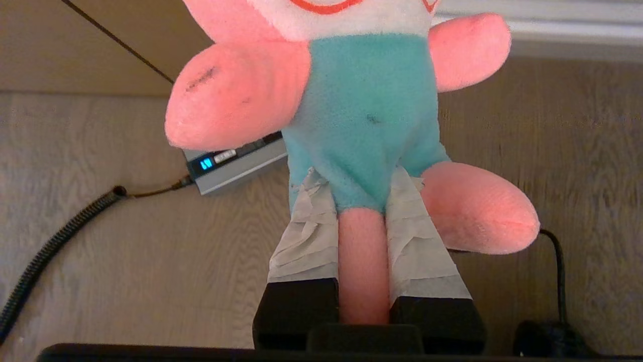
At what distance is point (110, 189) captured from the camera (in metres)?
0.69

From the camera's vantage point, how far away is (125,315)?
0.68 m

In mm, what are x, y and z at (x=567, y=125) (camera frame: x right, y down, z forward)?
(498, -120, 658)

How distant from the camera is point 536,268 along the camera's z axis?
25.05 inches

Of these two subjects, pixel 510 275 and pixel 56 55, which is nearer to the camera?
pixel 56 55

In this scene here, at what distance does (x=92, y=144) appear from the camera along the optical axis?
2.302ft

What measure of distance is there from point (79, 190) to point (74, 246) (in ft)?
0.39

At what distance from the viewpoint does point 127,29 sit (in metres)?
0.42

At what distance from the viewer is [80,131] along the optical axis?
27.77 inches

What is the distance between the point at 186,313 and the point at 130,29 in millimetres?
526

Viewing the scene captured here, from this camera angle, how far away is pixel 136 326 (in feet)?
2.21

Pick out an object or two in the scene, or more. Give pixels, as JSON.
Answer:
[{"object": "pink plush toy", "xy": [361, 111]}]

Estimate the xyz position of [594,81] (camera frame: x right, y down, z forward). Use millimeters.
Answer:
(556, -212, 664)

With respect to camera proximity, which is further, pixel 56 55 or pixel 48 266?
pixel 48 266

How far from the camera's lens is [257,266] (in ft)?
2.18

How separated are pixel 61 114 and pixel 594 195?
1124mm

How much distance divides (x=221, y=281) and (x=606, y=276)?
756 mm
